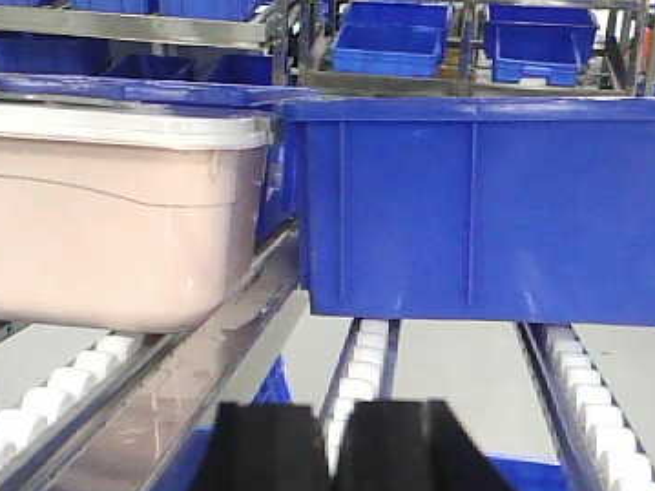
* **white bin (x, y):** 35,212
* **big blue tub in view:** yes
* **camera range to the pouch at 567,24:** not visible
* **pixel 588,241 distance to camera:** 67.9 cm
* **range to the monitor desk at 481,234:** no monitor desk in this image
